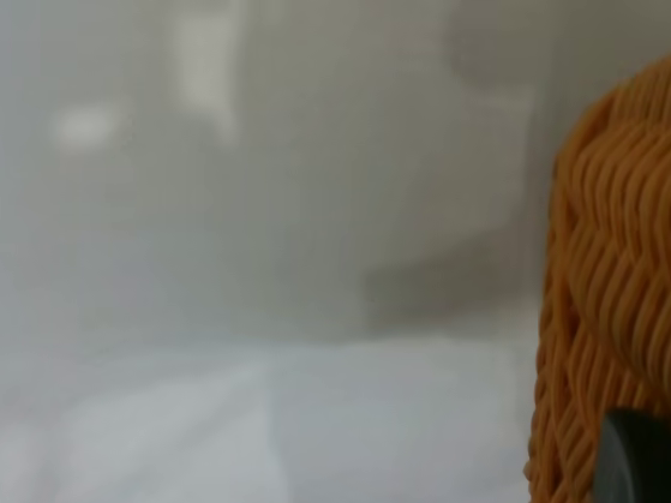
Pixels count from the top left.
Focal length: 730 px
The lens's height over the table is 8.3in.
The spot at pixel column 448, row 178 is 0.0in above the table.
